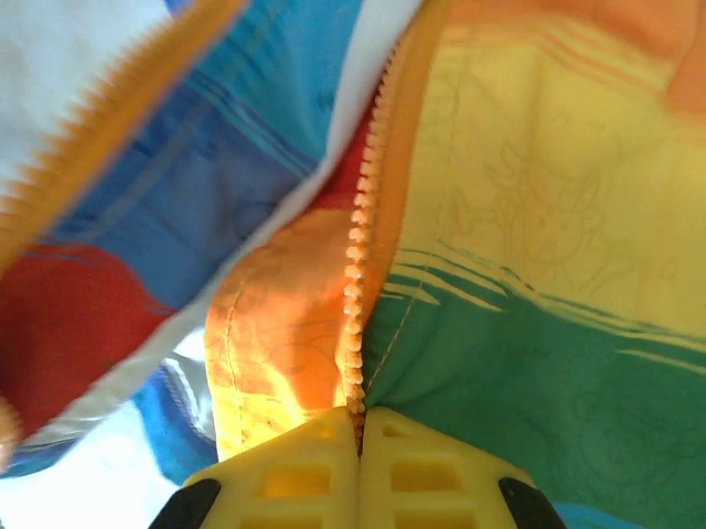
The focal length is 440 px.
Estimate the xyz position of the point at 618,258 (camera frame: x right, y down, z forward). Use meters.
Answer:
(0.073, -0.003, 0.118)

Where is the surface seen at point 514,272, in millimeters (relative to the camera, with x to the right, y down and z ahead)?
(44, 1, 118)

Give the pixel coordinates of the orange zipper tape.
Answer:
(364, 287)

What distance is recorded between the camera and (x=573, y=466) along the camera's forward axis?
4.49 inches

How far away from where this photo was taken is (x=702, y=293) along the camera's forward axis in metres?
0.114

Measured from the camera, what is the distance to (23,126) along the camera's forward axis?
190mm

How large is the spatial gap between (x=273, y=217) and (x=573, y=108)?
8.8 centimetres

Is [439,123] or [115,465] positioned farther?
[115,465]

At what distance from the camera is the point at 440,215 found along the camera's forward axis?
0.114 metres

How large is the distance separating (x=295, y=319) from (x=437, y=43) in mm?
83

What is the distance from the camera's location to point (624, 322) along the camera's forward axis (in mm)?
118

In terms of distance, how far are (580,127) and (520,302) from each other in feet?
0.168

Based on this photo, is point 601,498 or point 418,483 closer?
point 418,483

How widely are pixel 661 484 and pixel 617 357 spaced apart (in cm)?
3.4

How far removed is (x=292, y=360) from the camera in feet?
0.341

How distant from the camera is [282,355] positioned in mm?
104

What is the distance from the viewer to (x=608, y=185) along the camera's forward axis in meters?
0.119

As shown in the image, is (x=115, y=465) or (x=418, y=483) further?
(x=115, y=465)
